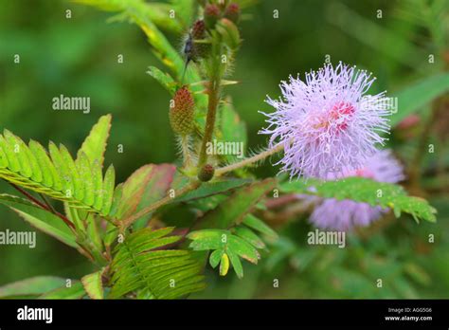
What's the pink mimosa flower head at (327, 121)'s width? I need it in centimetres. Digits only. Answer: 2.0
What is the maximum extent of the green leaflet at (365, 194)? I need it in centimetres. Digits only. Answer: 2.7
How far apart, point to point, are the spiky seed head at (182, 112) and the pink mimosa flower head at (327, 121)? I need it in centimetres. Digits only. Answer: 2.3
